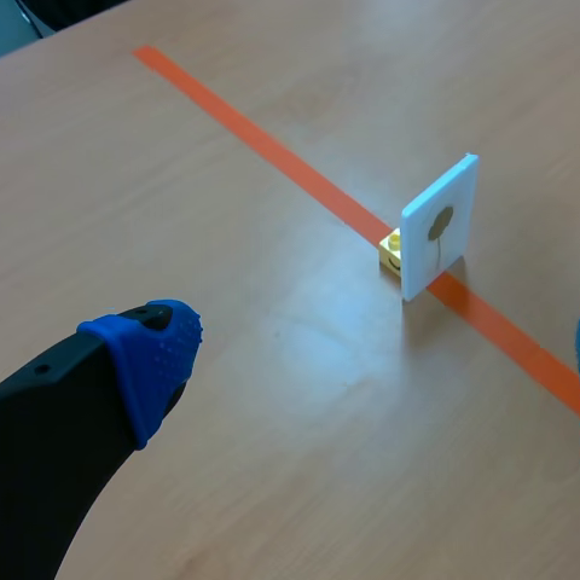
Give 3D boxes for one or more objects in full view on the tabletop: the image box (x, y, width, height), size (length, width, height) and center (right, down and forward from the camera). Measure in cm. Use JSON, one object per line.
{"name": "white square tile", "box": [400, 153, 78, 148], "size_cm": [6.0, 1.8, 7.3], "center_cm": [8.5, -3.1, 26.8]}

